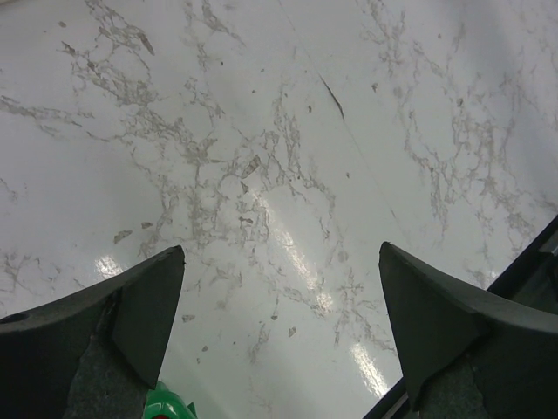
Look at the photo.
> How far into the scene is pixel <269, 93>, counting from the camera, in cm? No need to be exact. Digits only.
33
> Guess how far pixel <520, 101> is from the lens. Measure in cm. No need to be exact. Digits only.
46
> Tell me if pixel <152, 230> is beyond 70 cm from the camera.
No.
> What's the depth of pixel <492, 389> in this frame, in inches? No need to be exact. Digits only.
3
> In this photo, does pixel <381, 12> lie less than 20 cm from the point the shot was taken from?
No.
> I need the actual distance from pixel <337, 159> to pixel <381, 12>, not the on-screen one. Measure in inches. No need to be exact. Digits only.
7
